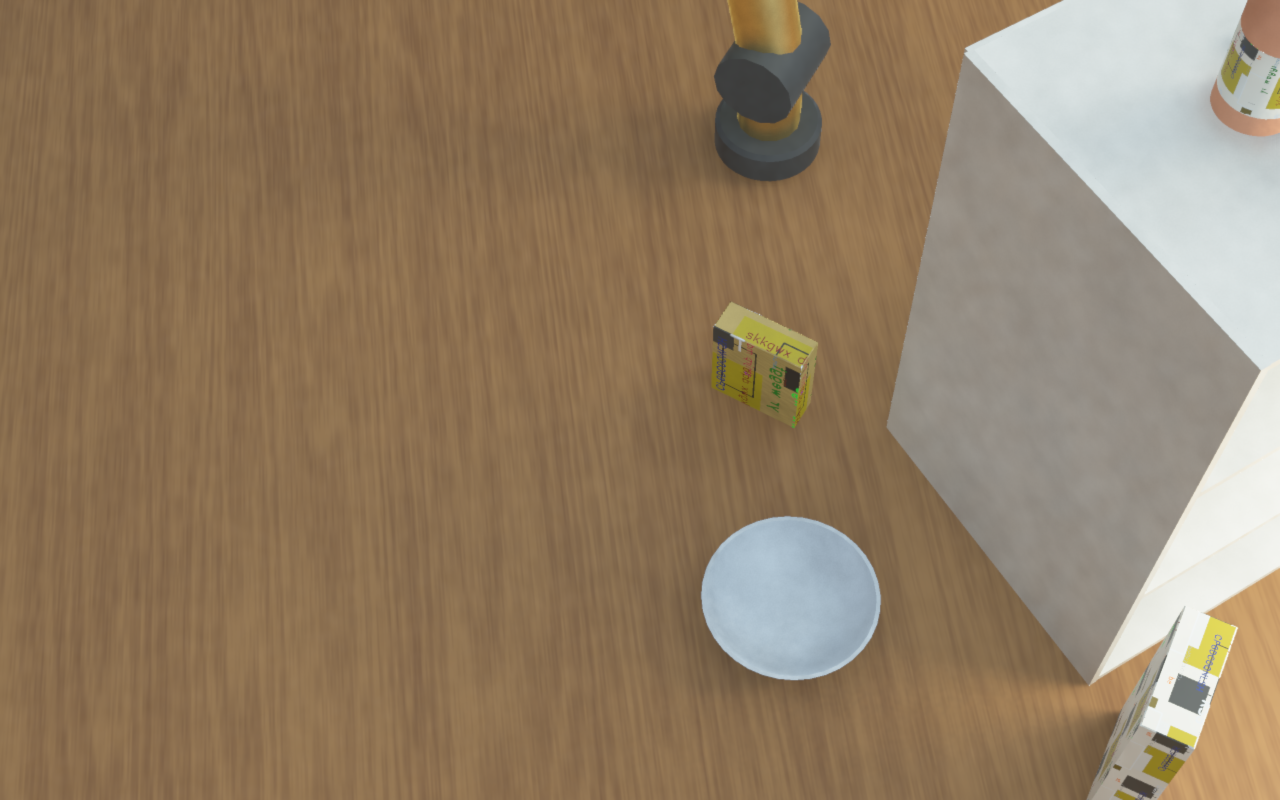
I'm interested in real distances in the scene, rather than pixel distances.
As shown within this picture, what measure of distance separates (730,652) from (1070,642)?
0.253 meters

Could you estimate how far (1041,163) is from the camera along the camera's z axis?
3.271 ft

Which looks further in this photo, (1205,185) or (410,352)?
(410,352)

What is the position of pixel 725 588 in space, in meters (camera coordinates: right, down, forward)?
(0.065, 0.144, 1.304)

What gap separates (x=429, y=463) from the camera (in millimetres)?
1382

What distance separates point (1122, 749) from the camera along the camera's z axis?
1.110m

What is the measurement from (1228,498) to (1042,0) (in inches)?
25.11

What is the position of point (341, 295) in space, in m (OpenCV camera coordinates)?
(-0.257, -0.090, 1.470)

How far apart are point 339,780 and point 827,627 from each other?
0.380 metres

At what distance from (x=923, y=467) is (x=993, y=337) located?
232 mm

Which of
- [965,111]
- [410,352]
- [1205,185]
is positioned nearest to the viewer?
[1205,185]

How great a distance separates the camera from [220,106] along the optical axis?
158.4 centimetres

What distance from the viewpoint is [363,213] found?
151.6 centimetres

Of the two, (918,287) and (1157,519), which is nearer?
(1157,519)

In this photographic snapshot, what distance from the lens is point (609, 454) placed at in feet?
4.540

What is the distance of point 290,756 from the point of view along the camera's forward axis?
4.121 ft

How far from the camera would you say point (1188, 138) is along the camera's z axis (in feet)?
3.219
